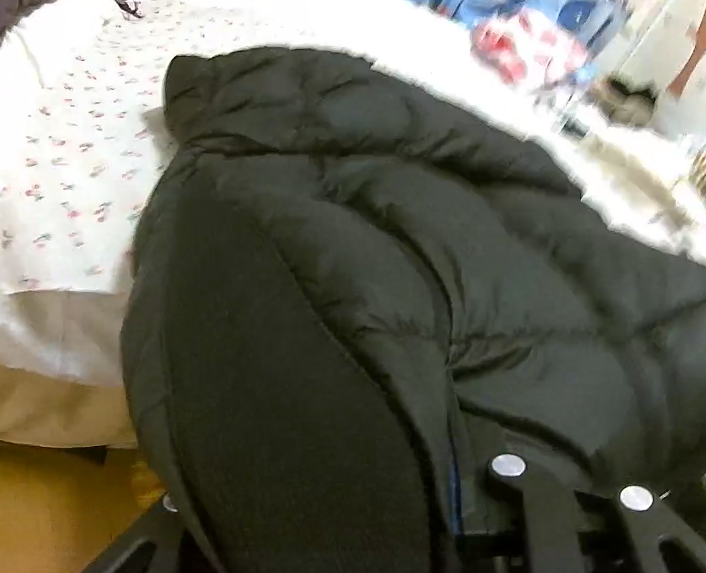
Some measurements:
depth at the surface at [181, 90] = 340mm
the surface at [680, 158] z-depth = 753mm
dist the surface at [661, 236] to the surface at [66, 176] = 964mm
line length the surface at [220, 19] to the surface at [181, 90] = 454mm
